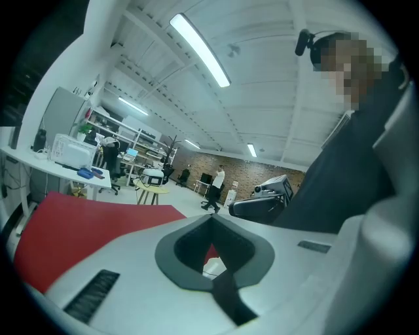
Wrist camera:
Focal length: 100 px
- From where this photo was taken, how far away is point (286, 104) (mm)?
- 1506 mm
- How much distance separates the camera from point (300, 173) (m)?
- 3.466 m
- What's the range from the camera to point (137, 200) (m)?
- 2.021 m
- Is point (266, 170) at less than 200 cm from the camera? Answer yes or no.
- no
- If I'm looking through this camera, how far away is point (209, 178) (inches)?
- 202.0 in
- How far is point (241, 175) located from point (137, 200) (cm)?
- 417.5 cm
